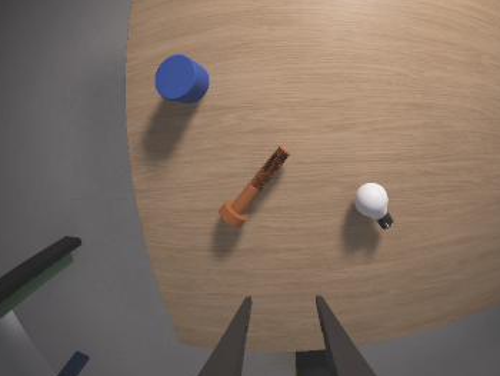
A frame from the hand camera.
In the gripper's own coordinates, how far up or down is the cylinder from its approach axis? 16.4 cm up
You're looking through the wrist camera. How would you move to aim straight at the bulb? 9.2 cm right, 4.1 cm up
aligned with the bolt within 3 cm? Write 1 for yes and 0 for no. 0
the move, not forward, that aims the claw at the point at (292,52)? 1.1 cm right, 19.9 cm up
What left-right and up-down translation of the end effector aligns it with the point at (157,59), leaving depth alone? 14.7 cm left, 20.5 cm up
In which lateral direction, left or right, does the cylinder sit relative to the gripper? left
